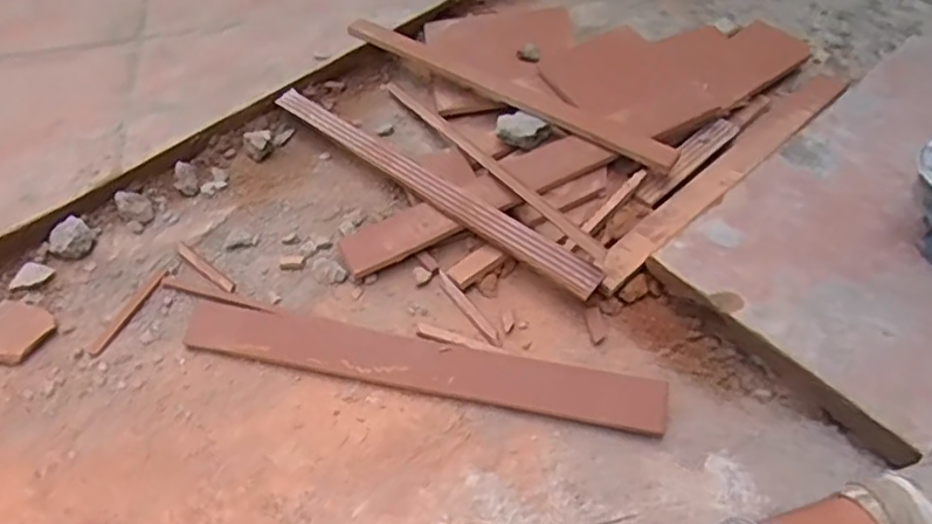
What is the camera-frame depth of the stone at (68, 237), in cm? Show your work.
Edges: (48, 237), (96, 237)
Physical size parallel to the image plane ≈ 5.7 cm
Size in the image = 96 − 48 = 48 px
Focal length ≈ 710 px
Distance = focal length × physical size / size in the image = 710 × 5.7 / 48 = 84.3 cm
